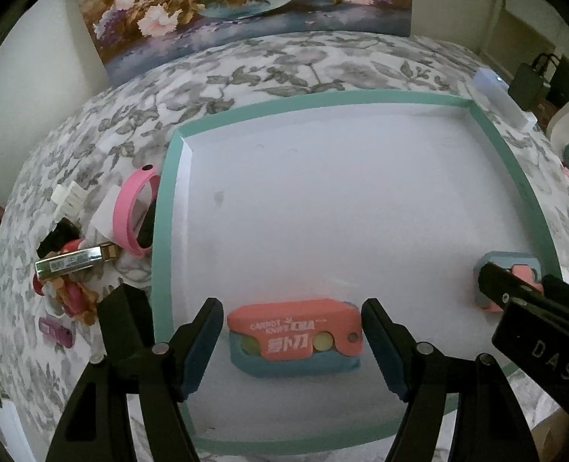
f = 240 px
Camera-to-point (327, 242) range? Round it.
15cm
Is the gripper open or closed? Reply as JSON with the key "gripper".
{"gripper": "open"}
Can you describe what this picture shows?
A black gripper reaches over a white tray with a green rim that holds two blue-grey and pinkish objects, with assorted small items beside it on a patterned cloth.
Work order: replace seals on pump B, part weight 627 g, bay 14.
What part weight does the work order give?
627 g
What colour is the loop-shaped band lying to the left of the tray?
Pink
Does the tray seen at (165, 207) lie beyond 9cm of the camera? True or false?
True
